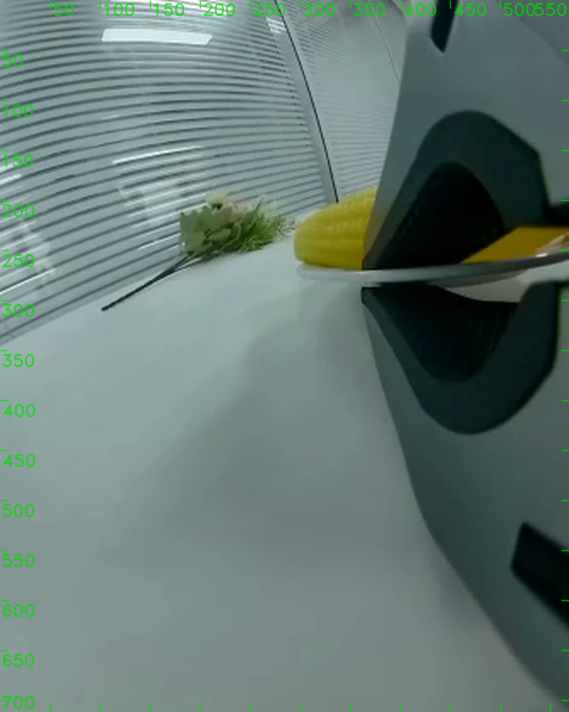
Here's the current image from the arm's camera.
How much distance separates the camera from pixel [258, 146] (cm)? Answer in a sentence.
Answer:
Pixel [258, 146] appears at a camera distance of 49.2 cm.
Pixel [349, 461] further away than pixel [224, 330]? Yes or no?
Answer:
no
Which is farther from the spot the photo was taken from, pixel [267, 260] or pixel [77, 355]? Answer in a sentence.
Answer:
Looking at pixel [267, 260] and pixel [77, 355], the one further back is pixel [267, 260].
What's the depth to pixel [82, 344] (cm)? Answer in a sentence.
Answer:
The range from the camera to pixel [82, 344] is 20.7 cm.
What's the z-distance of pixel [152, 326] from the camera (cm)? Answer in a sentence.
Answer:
The distance from the camera to pixel [152, 326] is 20.7 cm.
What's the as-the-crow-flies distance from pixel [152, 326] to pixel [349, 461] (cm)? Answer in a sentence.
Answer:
As the crow flies, pixel [152, 326] to pixel [349, 461] is 19.2 cm.
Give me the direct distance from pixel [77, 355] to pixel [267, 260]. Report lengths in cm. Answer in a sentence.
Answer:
A string stretched from pixel [77, 355] to pixel [267, 260] would measure 23.1 cm.
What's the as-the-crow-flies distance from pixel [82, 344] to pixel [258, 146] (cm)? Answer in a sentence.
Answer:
The distance separating pixel [82, 344] and pixel [258, 146] is roughly 60.0 cm.
